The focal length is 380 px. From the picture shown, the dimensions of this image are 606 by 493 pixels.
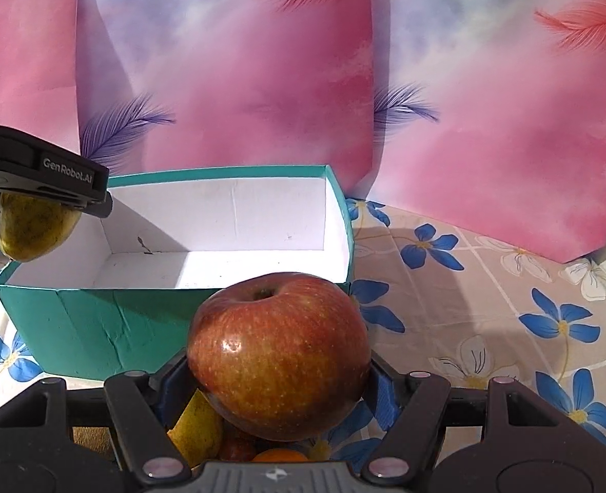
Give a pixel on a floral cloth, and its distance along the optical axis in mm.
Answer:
(502, 308), 371 mm

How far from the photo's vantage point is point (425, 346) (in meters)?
0.331

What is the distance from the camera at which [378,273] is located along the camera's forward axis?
0.426 metres

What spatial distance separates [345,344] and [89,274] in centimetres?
40.0

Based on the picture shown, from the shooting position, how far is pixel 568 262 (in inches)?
16.96

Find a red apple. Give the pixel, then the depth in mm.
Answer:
(279,354), 98 mm

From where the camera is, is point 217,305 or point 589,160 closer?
point 217,305

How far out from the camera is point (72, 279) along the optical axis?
0.366 m

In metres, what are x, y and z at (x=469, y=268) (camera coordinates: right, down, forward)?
(0.201, 0.025, 0.430)

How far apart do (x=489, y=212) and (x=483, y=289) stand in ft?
0.436

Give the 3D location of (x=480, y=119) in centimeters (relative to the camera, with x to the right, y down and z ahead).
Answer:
(23.1, -16.5, 44.1)

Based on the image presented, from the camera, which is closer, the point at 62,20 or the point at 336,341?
the point at 336,341

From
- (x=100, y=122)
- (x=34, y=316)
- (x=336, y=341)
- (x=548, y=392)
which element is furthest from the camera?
(x=100, y=122)

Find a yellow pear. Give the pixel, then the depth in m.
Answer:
[197, 429], 0.217 m

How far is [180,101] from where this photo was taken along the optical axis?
0.460 metres

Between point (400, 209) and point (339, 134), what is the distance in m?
0.142

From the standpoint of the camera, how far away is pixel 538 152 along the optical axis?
408 mm

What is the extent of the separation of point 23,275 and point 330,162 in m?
0.410

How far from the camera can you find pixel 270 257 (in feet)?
1.481

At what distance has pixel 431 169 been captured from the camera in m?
0.506
